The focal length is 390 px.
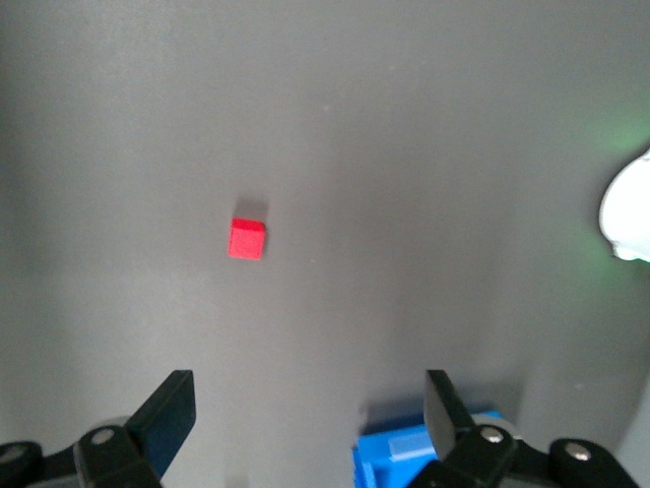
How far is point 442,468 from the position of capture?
3.37 inches

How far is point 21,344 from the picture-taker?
475mm

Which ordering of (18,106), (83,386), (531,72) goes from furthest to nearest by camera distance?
(83,386) → (531,72) → (18,106)

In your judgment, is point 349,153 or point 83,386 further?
point 83,386

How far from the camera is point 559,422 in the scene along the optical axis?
782 mm

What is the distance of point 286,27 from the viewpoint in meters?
0.40

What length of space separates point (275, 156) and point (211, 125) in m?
0.08

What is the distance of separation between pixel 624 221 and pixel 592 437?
1.805 feet

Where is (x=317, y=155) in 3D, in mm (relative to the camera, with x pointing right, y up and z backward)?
(-12, 106, -461)

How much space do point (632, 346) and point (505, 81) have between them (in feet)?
1.93

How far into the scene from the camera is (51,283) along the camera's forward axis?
0.45 meters

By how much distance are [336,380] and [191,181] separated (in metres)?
0.37

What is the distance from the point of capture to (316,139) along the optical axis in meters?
0.45

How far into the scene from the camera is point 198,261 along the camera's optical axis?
1.582 feet

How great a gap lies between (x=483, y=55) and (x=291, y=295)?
377mm

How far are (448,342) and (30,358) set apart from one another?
580mm

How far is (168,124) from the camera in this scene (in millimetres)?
413

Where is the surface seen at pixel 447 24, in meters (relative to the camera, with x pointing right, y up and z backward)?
(0.133, 0.245, -0.433)

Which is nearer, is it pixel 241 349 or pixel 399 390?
pixel 241 349

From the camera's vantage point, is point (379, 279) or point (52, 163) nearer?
point (52, 163)

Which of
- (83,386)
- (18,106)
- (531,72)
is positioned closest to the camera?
(18,106)

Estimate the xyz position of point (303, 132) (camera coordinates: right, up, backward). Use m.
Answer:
(-0.028, 0.128, -0.447)

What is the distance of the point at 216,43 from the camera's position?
1.288 feet
